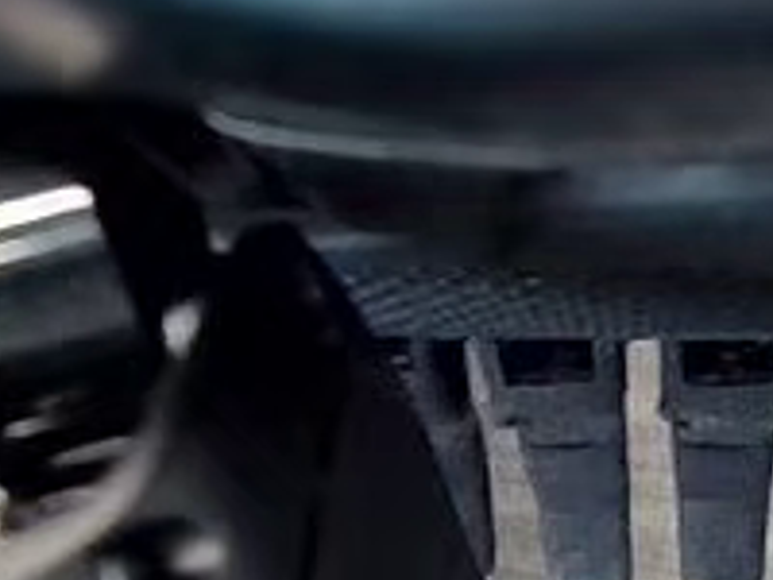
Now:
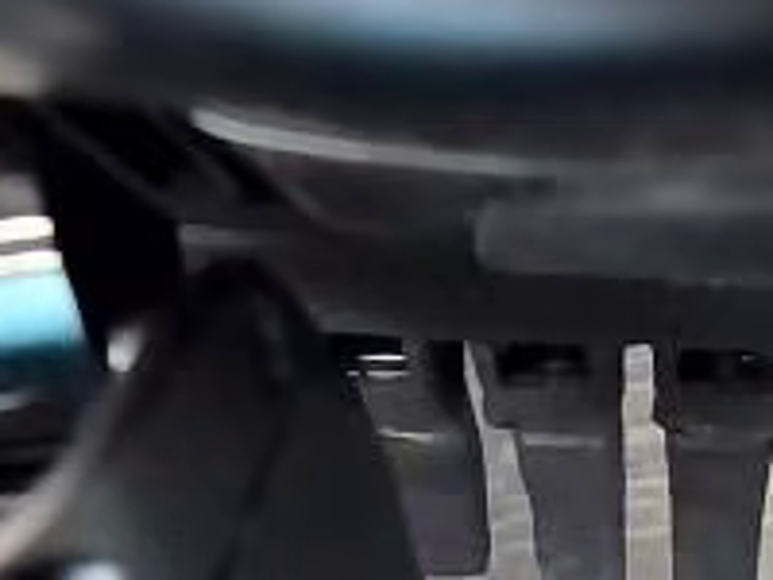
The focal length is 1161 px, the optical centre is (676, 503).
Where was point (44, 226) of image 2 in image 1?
moved
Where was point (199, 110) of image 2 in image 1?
on the gripper
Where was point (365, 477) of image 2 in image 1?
on the gripper
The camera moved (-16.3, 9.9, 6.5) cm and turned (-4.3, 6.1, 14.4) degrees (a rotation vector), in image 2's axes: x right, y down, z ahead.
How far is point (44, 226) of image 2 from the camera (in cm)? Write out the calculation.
Match in image 1: it moved, so can't triangulate
Depth ~ 5.2 cm
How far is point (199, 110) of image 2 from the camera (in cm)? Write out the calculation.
Match in image 1: it moves with the camera, so can't triangulate
Depth ~ 5.3 cm
